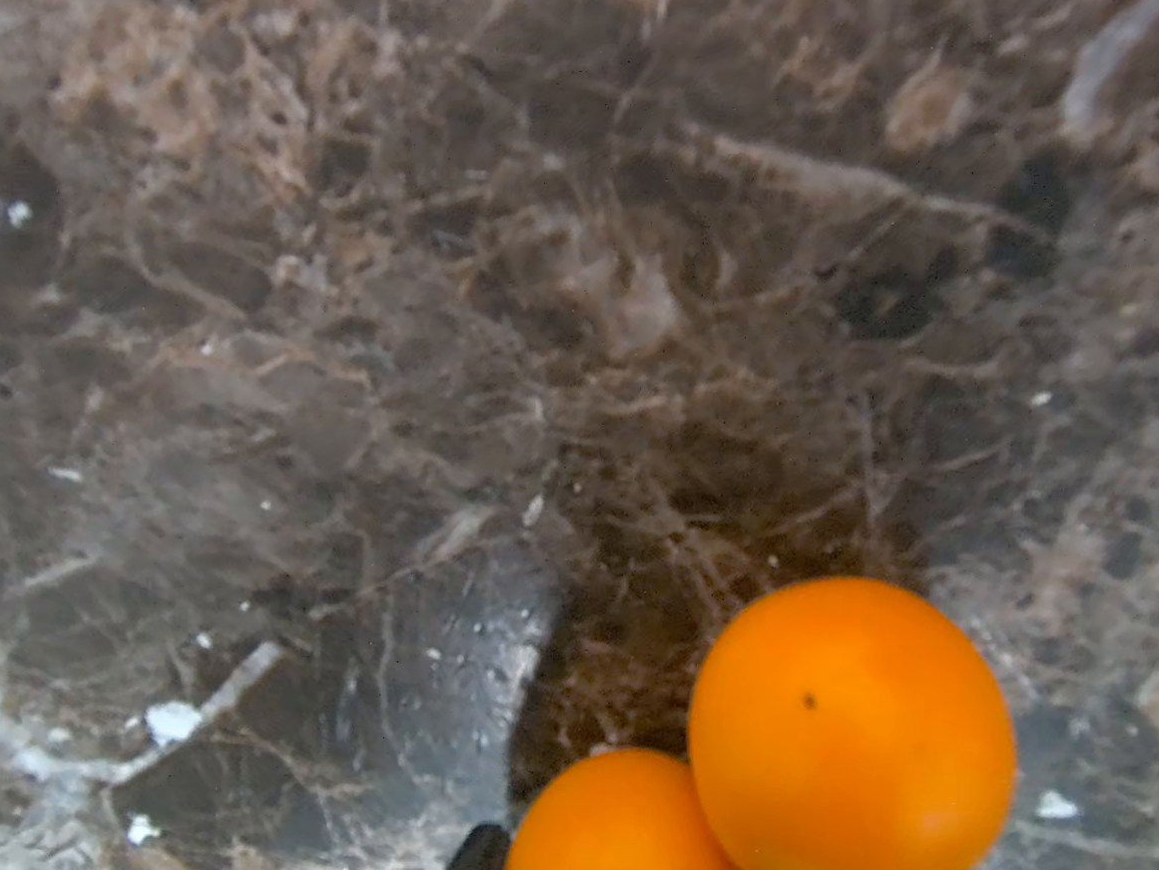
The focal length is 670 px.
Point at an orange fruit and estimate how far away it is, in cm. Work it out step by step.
Location: (853, 737)
Endpoints: (699, 799), (1003, 698)
Apparent span = √((1003 - 699)² + (799 - 698)²) = 320 px
Real span ≈ 3.2 cm
Distance from the camera = focal length × real span / apparent span = 670 × 3.2 / 320 = 6.7 cm
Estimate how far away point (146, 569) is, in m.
0.098
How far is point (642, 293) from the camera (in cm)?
8.0
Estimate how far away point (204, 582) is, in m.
0.098
